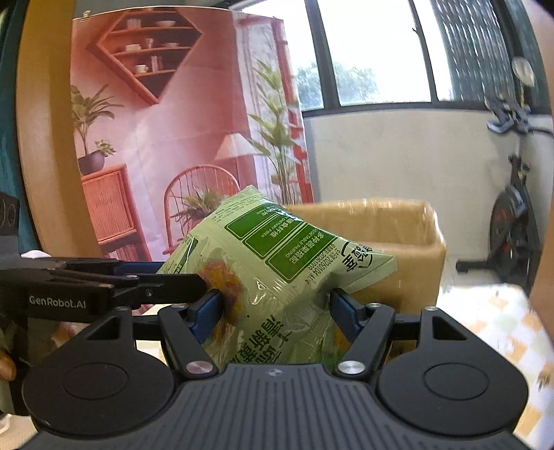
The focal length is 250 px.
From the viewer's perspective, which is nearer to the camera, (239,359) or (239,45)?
(239,359)

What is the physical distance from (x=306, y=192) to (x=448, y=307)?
3.854ft

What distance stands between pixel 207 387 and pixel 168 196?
111.4cm

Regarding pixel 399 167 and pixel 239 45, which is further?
pixel 399 167

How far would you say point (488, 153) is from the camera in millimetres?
1097

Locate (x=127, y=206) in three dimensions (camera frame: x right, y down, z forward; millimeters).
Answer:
(-607, -100, 947)

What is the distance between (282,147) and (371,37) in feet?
3.457

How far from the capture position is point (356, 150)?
4.978ft

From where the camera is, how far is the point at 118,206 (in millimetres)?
922

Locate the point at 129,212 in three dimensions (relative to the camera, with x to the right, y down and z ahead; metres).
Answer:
(-0.602, -0.078, 0.954)

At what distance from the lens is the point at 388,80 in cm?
137.0

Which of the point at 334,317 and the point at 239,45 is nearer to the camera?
the point at 334,317

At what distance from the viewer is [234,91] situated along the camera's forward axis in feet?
3.746

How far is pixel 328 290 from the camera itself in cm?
12.2

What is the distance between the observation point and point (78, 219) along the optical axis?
0.898 meters

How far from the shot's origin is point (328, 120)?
1532 millimetres

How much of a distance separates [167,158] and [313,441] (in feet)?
3.752

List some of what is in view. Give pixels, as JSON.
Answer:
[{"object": "exercise bike", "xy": [512, 222]}]
